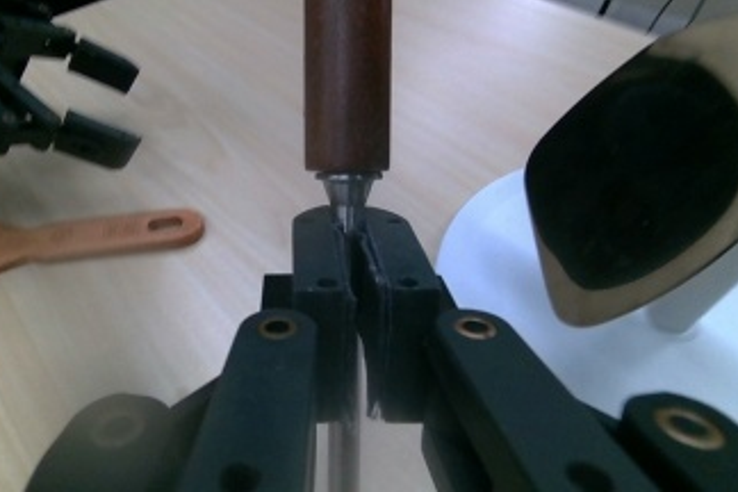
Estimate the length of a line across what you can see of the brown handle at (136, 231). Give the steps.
Physical span ≈ 9.0 cm
Opposite edges: (40, 243), (203, 224)
Span in the image = √((203 - 40)² + (243 - 224)²) = 164 px
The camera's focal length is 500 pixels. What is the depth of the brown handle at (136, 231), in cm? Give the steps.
Depth = focal length × physical span / span in the image = 500 × 9.0 / 164 = 27.4 cm
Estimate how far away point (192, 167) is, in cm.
32.1
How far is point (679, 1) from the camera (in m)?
1.166
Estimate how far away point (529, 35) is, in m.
0.413
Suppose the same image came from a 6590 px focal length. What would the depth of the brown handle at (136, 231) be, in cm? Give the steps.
Depth = focal length × physical span / span in the image = 6590 × 9.0 / 164 = 361.6 cm
